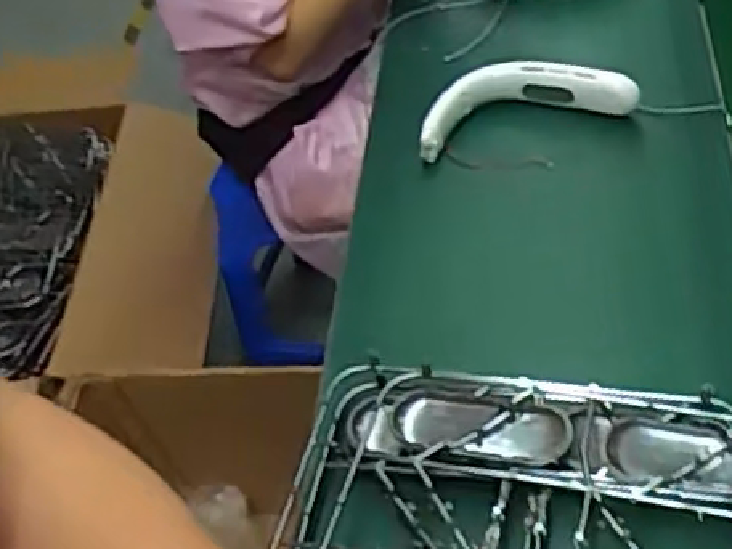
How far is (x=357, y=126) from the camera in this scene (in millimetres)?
1216

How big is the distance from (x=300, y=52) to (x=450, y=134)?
0.24 metres

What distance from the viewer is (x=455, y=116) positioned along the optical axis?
1006 mm

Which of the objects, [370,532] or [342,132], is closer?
[370,532]

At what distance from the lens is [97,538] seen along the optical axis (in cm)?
42.4

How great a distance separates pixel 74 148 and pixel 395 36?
68.8 centimetres

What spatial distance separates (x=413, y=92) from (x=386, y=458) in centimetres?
54.3

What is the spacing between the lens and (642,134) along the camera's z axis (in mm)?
984

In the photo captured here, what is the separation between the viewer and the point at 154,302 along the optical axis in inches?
68.61

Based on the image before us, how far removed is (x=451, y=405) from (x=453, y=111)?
1.257 feet

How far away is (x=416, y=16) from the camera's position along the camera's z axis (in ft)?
3.90

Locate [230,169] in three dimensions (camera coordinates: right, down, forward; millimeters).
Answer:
(-185, -150, 1368)

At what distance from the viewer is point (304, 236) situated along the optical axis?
1.29 meters

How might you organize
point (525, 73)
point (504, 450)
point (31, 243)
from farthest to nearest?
1. point (31, 243)
2. point (525, 73)
3. point (504, 450)

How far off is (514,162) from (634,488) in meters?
0.43

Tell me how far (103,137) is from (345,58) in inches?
24.14

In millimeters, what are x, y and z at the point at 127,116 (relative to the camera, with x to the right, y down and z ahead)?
(-379, -260, 1605)

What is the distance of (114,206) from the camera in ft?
5.59

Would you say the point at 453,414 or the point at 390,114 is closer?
the point at 453,414

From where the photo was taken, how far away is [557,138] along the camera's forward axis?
1001 millimetres

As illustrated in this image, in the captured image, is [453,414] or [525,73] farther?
[525,73]

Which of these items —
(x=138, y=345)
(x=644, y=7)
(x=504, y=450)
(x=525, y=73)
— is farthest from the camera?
(x=138, y=345)

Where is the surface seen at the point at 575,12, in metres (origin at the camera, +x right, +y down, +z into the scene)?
(0.261, -0.330, 1.136)
